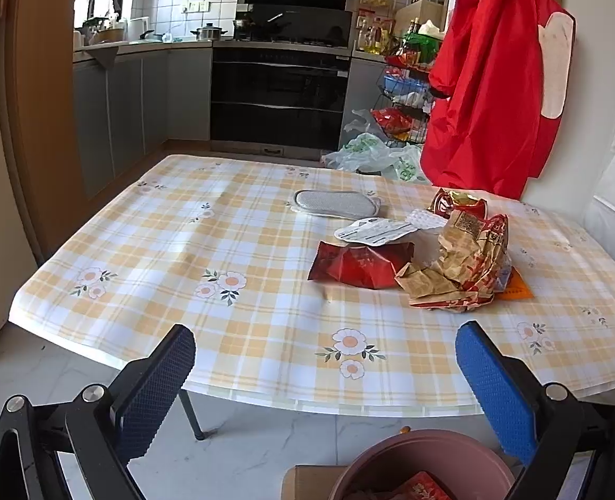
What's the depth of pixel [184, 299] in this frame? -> 38.0 centimetres
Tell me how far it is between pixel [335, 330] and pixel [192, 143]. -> 211.1 centimetres
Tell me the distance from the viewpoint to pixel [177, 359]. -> 9.7 centimetres
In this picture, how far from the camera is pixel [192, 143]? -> 210.6 centimetres
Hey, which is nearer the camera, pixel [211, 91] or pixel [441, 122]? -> Pixel [441, 122]
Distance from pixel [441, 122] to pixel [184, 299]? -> 87.4 centimetres
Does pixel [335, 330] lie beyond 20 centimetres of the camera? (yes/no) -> Yes
